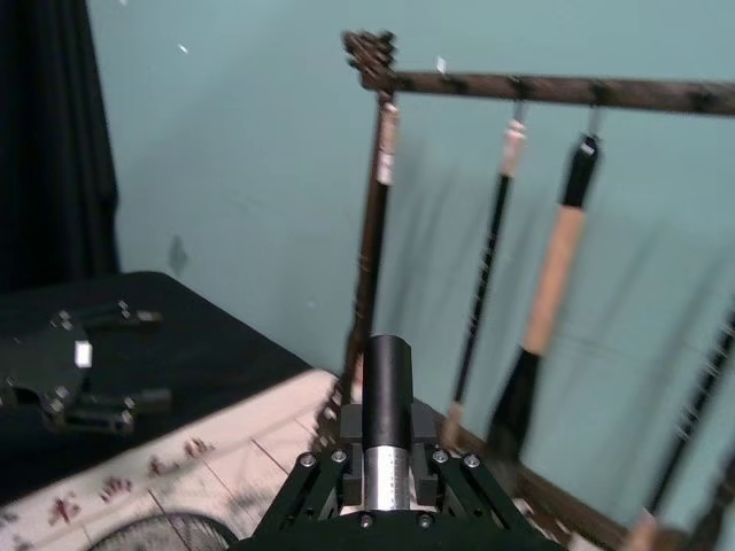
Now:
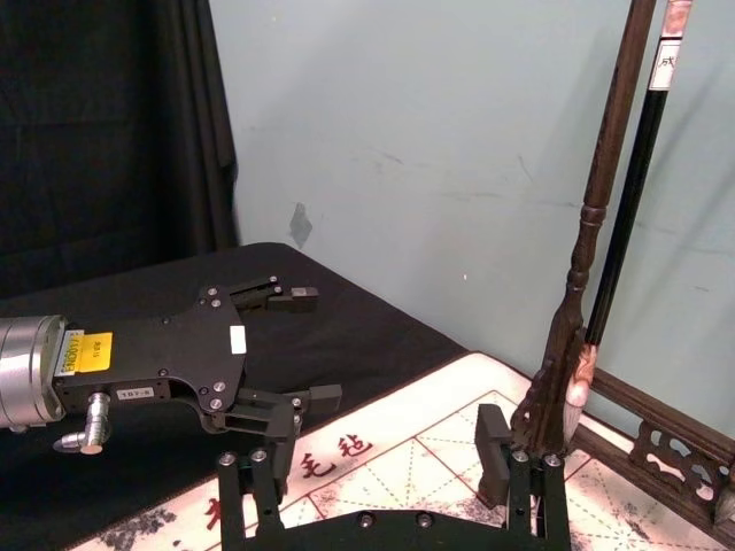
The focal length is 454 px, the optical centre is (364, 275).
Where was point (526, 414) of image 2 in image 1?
[333, 415]
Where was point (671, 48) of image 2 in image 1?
[385, 157]
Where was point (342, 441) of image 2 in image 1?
[187, 444]
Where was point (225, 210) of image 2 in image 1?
[104, 237]
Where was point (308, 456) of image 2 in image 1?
[153, 457]
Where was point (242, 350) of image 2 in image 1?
[88, 364]
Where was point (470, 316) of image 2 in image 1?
[316, 338]
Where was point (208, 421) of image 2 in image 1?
[50, 422]
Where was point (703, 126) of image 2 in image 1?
[454, 200]
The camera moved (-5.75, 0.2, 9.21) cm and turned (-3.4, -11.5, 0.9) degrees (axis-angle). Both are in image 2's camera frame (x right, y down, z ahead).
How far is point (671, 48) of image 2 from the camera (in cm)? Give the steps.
Match in image 1: (385, 157)
Lens distortion: small
Corrected for the turn = (385, 157) rotated by (3.4, 11.5, -0.9) degrees = (477, 123)
Parallax in x = 477 - 671 = -194 px
Pixels from centre = 477 - 364 = 113 px
Depth = (focal length * move right - pixels from centre * move ahead) / parallax = (454 * (-5.75) - 113 * 9.21) / (-194) = (-2610.5 - 1040.73) / (-194) = -3651.23 / (-194) = 18.8 cm
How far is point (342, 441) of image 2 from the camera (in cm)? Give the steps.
Match in image 1: (187, 444)
Lens distortion: small
Corrected for the turn = (187, 444) rotated by (3.4, 11.5, -0.9) degrees = (290, 408)
Parallax in x = 290 - 342 = -52 px
Pixels from centre = 290 - 364 = -74 px
Depth = (focal length * move right - pixels from centre * move ahead) / parallax = (454 * (-5.75) - (-74) * 9.21) / (-52) = (-2610.5 - (-681.54)) / (-52) = -1928.96 / (-52) = 37.1 cm
